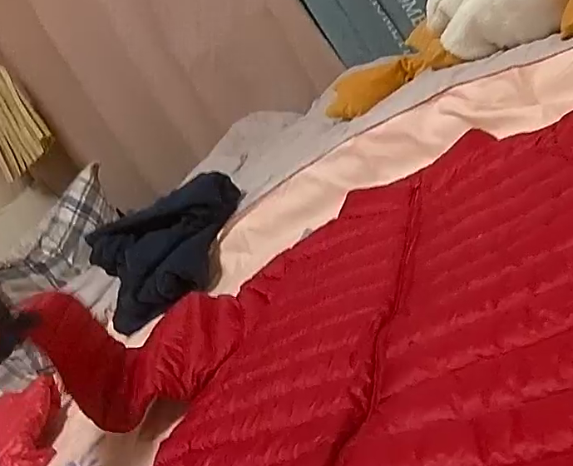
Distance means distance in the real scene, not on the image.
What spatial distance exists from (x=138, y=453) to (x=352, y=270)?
0.960 feet

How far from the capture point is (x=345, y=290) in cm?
41.9

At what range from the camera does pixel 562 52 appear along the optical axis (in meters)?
0.545

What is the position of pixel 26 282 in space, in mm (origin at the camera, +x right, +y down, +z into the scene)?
(-657, 89, 1159)

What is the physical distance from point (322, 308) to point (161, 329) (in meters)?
0.219

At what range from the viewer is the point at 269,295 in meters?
0.520

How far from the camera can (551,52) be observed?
0.565 metres

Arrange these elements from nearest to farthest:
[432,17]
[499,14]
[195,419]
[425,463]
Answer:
[425,463] → [195,419] → [499,14] → [432,17]

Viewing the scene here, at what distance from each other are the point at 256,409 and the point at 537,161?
29.1cm

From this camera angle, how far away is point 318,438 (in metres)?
0.263

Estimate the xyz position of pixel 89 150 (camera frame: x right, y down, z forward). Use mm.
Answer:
(-729, -322, 1770)

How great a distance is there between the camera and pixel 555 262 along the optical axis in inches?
10.03

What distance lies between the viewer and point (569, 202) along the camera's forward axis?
29.6 cm

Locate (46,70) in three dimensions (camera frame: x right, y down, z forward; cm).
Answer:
(-89.2, -61.3, 165.3)

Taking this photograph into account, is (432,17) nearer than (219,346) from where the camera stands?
No

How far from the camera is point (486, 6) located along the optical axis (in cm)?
68.0

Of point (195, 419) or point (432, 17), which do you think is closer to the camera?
point (195, 419)

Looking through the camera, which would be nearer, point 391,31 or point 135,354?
point 135,354

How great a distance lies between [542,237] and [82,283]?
1.038 metres

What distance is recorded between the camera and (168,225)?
2.842ft

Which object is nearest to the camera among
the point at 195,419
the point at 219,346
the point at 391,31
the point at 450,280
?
the point at 450,280

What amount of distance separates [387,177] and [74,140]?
1.460m

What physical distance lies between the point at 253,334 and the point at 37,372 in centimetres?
86.8
